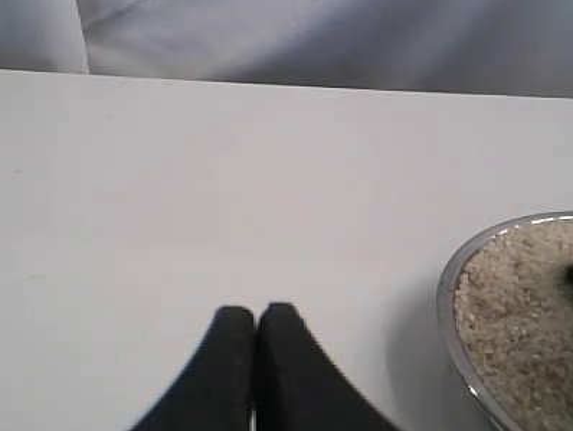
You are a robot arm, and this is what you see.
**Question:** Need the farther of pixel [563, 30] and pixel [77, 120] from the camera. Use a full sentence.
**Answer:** Measured from the camera, the farther of pixel [563, 30] and pixel [77, 120] is pixel [563, 30].

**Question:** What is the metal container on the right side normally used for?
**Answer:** Holding food or ingredients

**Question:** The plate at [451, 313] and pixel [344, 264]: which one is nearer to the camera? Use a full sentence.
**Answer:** Between the plate at [451, 313] and pixel [344, 264], the one that comes first in depth is the plate at [451, 313].

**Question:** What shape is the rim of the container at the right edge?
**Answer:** Round

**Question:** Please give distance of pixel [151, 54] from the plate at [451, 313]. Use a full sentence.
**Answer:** The actual distance between pixel [151, 54] and the plate at [451, 313] is close to 49.8 cm.

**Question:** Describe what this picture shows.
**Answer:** A plain white surface with a metal bowl of light brown grains partly visible at the right, black gripper fingers at the bottom, and a greyish backdrop behind.

